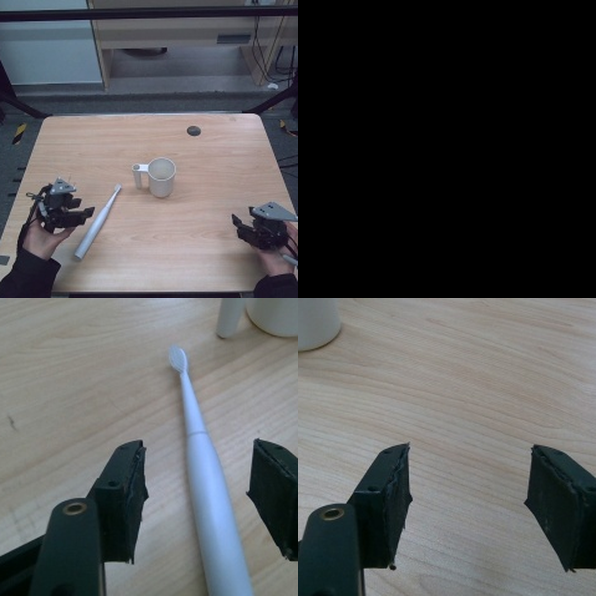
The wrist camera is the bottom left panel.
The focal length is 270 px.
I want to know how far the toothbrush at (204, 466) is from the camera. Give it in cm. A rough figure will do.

approx. 17cm

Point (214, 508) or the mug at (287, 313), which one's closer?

point (214, 508)

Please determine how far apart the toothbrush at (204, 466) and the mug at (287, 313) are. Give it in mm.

approx. 156mm

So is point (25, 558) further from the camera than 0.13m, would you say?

nope

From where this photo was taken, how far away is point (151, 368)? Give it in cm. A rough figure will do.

approx. 23cm

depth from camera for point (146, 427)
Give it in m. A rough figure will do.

approx. 0.21m

